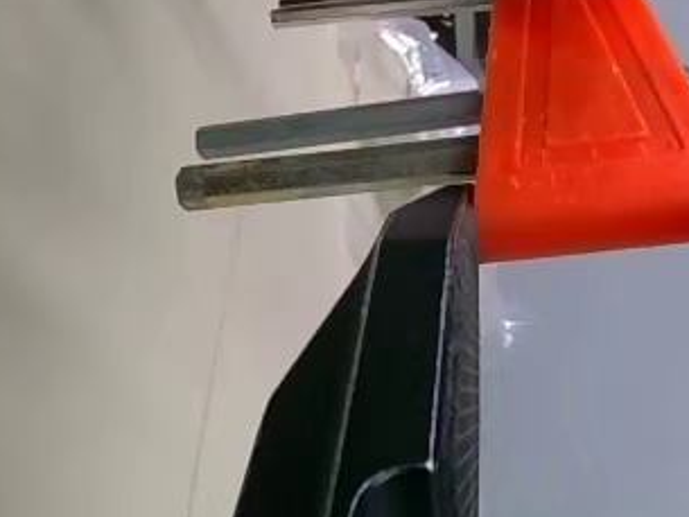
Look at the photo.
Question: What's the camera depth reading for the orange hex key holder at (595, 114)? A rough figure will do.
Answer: 95 millimetres

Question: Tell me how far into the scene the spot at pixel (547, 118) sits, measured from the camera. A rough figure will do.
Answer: 96 millimetres

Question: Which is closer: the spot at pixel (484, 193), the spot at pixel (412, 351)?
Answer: the spot at pixel (412, 351)

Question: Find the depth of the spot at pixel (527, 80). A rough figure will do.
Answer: 100 millimetres

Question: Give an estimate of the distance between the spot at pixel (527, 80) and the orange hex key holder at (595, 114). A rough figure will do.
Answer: 10 millimetres

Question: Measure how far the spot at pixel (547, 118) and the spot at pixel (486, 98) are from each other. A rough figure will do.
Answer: 8 millimetres

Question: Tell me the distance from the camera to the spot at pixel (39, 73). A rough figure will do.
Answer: 241 millimetres

